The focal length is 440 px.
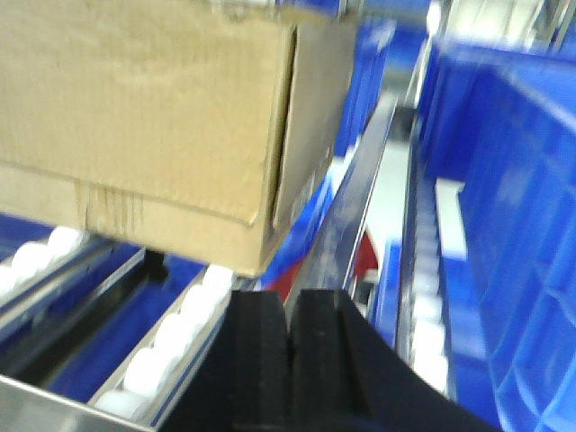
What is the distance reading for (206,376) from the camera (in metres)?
0.08

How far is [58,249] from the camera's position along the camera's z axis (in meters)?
0.39

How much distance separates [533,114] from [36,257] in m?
0.42

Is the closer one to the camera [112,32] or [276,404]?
[276,404]

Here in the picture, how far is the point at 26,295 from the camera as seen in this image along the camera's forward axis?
0.35 m

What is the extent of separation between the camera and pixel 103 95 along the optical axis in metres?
0.33

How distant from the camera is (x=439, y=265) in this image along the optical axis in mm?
432

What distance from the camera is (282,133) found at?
32.5 cm

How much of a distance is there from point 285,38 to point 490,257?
250 millimetres

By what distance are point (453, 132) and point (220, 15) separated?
425 mm

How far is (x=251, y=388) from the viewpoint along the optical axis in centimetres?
7.4

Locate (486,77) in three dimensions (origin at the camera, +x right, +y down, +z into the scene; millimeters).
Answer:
(252, -157, 567)

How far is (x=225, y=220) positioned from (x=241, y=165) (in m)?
0.05

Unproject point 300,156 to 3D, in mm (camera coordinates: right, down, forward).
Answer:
(10, -40, 389)

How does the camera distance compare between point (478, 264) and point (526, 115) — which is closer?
point (526, 115)

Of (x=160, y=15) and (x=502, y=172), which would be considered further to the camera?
(x=502, y=172)

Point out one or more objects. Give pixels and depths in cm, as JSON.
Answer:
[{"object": "box", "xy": [161, 116], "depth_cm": 32.6}]

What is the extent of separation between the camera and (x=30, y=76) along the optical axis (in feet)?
1.11
